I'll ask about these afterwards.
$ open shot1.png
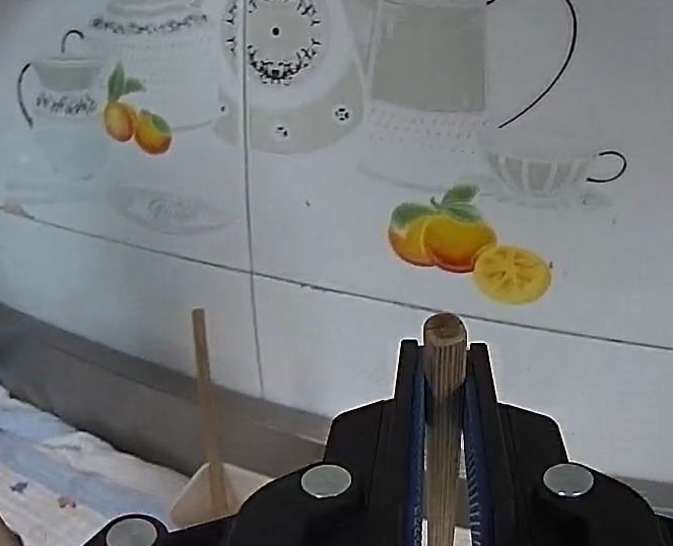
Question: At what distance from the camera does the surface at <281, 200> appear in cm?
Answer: 39.7 centimeters

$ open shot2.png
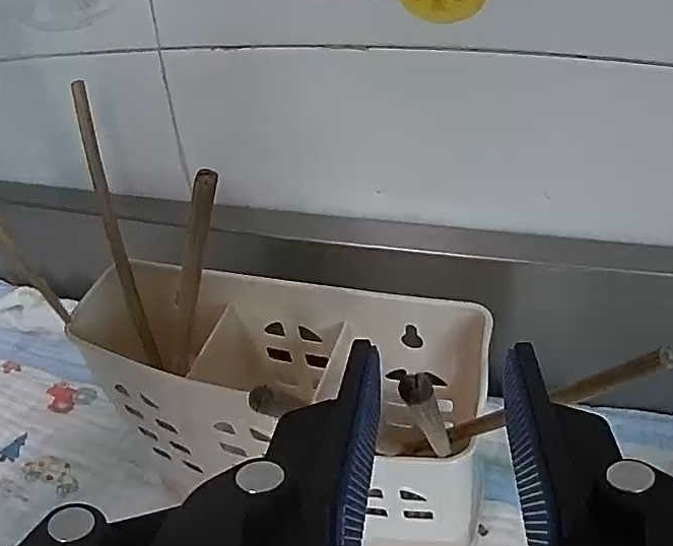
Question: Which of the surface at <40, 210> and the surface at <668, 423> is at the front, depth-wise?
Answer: the surface at <668, 423>

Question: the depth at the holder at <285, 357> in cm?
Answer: 32.1 centimeters

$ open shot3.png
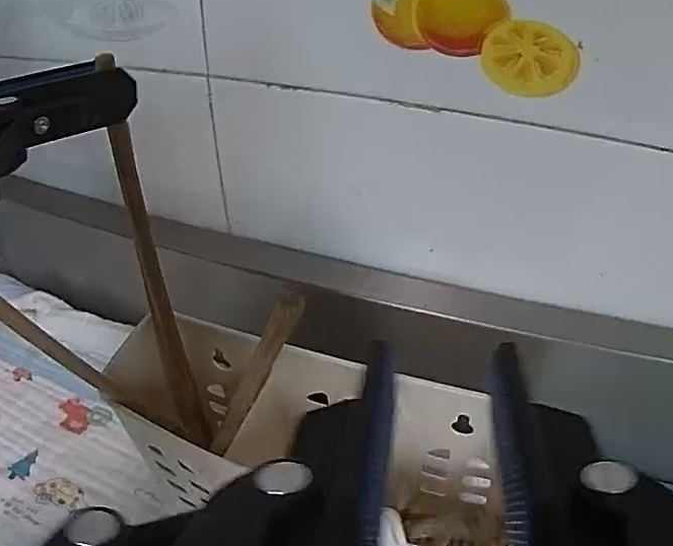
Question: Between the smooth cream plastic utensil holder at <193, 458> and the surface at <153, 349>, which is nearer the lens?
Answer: the smooth cream plastic utensil holder at <193, 458>

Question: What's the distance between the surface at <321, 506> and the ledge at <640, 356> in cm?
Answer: 28.3 centimeters

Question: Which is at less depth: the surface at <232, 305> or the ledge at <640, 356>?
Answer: the ledge at <640, 356>

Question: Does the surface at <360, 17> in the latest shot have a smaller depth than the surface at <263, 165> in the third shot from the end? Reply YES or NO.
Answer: YES

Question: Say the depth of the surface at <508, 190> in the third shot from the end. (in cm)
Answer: 33.4 centimeters

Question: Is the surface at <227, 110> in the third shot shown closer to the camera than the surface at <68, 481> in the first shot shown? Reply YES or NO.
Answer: YES

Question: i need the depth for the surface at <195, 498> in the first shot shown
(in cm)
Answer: 35.0 centimeters

